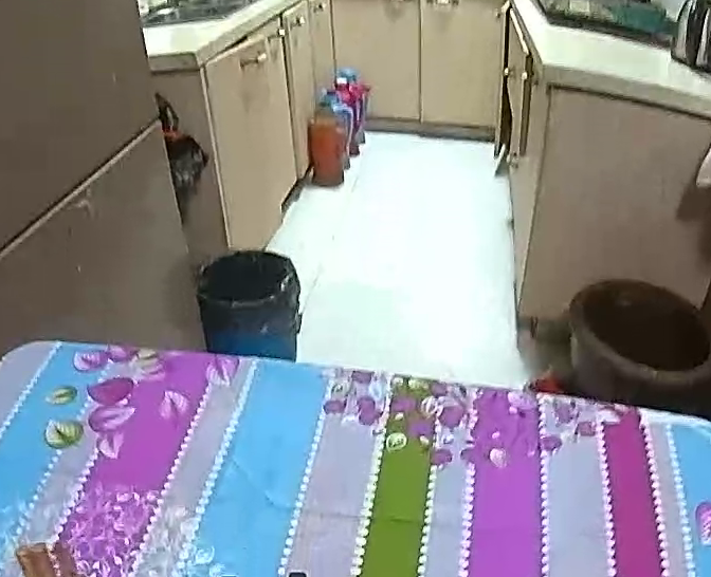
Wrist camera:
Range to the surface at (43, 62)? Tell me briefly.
Close to 0.84 m.

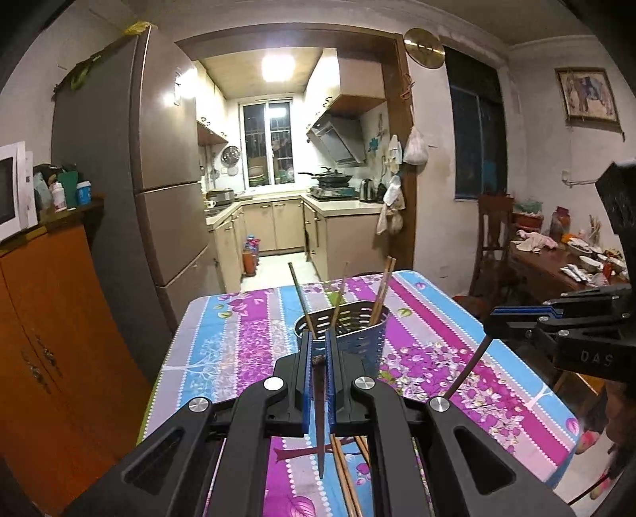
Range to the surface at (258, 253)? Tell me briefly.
Close to 3.11 m.

